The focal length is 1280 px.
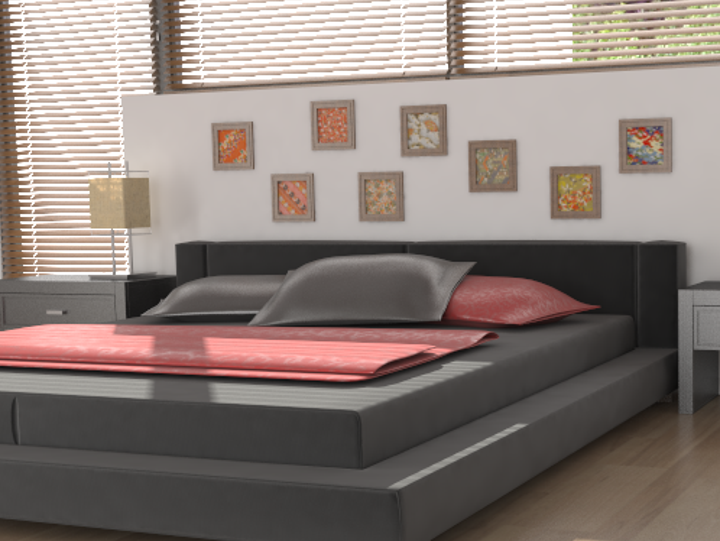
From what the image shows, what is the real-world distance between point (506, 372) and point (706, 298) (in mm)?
1072

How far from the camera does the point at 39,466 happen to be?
115 inches

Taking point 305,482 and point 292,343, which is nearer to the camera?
point 305,482

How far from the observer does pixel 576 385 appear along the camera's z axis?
3742 mm

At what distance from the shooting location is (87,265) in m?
6.38

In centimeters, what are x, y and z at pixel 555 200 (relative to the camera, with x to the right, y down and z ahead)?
(75, -27, 487)

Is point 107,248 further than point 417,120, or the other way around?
point 107,248

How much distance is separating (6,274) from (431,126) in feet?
8.37

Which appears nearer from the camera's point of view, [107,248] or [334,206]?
[334,206]

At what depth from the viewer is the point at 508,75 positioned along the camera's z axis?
5215mm

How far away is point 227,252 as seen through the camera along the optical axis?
5.37 m

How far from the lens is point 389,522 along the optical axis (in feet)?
8.24

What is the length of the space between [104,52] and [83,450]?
3.48m

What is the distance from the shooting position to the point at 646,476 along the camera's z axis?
3342 millimetres

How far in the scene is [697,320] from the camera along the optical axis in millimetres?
4203

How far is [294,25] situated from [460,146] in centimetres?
114

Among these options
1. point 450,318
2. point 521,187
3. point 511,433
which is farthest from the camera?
point 521,187

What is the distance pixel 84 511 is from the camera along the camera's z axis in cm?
287

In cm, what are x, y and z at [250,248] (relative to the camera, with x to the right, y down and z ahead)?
(-44, -9, 532)

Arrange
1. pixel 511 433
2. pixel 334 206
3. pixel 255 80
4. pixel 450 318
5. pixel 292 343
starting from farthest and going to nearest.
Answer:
pixel 255 80
pixel 334 206
pixel 450 318
pixel 292 343
pixel 511 433

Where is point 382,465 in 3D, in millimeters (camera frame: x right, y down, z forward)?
(48, 416, 2743)

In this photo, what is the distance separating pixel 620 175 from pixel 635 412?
1.12 m

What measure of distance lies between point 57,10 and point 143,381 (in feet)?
11.4
